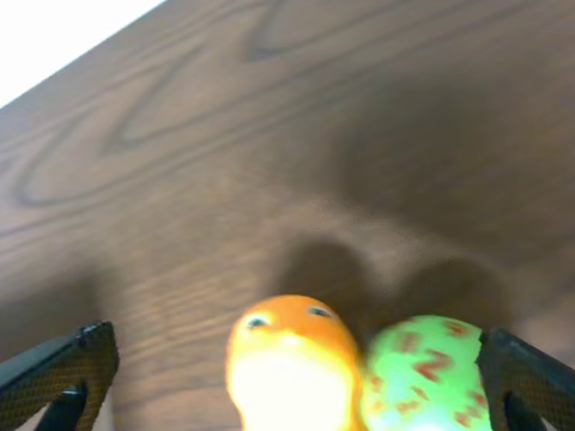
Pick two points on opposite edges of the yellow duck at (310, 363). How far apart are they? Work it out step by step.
Real size ≈ 5.7 cm
Endpoints: (228, 363), (358, 363)
Size in pixels = 358 − 228 = 130 px
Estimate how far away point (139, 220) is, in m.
0.283
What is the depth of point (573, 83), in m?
0.202
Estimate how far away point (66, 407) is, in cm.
8.1
